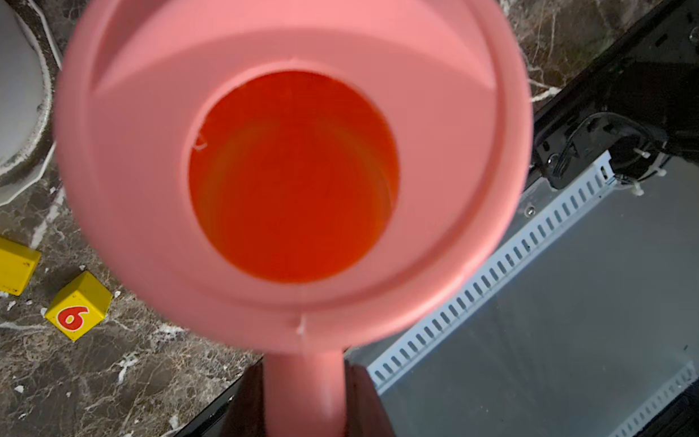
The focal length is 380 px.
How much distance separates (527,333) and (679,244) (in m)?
0.22

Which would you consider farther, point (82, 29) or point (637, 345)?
point (637, 345)

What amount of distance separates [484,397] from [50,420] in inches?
17.39

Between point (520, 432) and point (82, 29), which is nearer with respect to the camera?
point (82, 29)

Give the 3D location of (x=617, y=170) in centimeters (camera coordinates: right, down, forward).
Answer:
(27.8, -5.1, 43.3)

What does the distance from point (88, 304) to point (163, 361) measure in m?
0.09

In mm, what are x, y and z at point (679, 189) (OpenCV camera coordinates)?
(367, -35, 474)

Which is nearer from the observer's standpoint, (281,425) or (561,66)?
(281,425)

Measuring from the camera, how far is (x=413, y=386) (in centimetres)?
44.4

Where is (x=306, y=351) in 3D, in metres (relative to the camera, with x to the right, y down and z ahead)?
(-0.007, 0.020, 0.064)

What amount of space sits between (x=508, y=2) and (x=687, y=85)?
143mm

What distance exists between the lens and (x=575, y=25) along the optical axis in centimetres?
35.0

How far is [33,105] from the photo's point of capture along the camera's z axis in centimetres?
21.2

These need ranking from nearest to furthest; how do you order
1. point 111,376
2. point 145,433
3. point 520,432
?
point 111,376
point 145,433
point 520,432

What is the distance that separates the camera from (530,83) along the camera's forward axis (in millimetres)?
357

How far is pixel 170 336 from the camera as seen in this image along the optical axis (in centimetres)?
32.8

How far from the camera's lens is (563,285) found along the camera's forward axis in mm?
468

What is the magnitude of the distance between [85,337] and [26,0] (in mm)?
240

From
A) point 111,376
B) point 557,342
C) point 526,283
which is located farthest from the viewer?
point 557,342

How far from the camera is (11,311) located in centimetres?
27.4

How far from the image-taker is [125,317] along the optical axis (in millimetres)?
307

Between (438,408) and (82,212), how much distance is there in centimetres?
47.7

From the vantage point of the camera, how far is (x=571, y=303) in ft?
1.59
